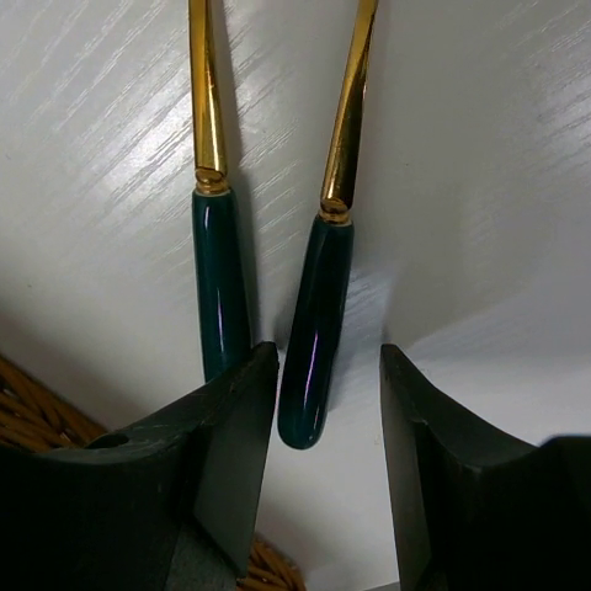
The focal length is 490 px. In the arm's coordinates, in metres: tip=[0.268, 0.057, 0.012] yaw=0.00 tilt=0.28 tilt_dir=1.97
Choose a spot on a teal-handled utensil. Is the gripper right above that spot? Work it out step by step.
Teal-handled utensil: pixel (317, 325)
Going straight down, the gripper lands at: (326, 354)
Gap right in the picture ≈ -0.001 m
Gap up in the picture ≈ 0.018 m
Picture right, in the arm's axes = (cos(yaw), sin(yaw)) = (cos(0.00), sin(0.00)) = (1.000, 0.000)
Picture up, in the arm's axes = (-sin(yaw), cos(yaw)) = (0.000, 1.000)
Move = gap right · picture right + gap up · picture up = -0.001 · (1.000, 0.000) + 0.018 · (0.000, 1.000) = (-0.001, 0.018) m
New position = tip + move = (0.268, 0.057) + (-0.001, 0.018) = (0.267, 0.075) m
Distance to move = √((-0.001)² + 0.018²) = 0.018 m
Lined up (within 0.02 m)? 0.018 < 0.02, so yes
